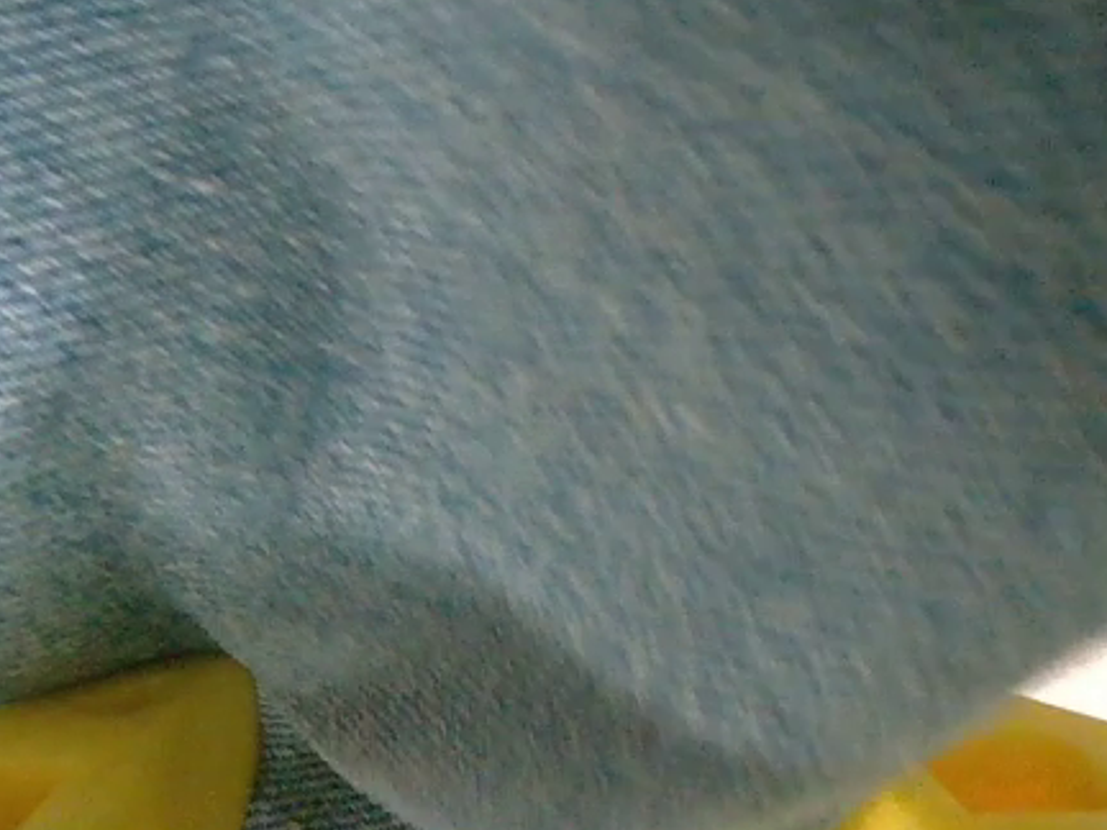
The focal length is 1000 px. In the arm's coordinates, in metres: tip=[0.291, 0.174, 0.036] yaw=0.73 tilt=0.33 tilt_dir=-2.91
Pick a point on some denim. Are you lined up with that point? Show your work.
Denim: pixel (354, 367)
Going straight down, the gripper lands at: (491, 690)
Gap right in the image ≈ -0.004 m
Gap up in the image ≈ 0.038 m
Image right, in the arm's axes = (cos(yaw), sin(yaw)) = (cos(0.73), sin(0.73)) = (0.745, 0.667)
Image up, in the arm's axes = (-sin(yaw), cos(yaw)) = (-0.667, 0.745)
Move = gap right × image right + gap up × image up = -0.004 × (0.745, 0.667) + 0.038 × (-0.667, 0.745) = (-0.028, 0.026) m
New position = tip + move = (0.291, 0.174) + (-0.028, 0.026) = (0.263, 0.200) m
Length of the move = √((-0.028)² + 0.026²) = 0.038 m
Lined up (within 0.02 m)? 0.038 ≥ 0.02, so no
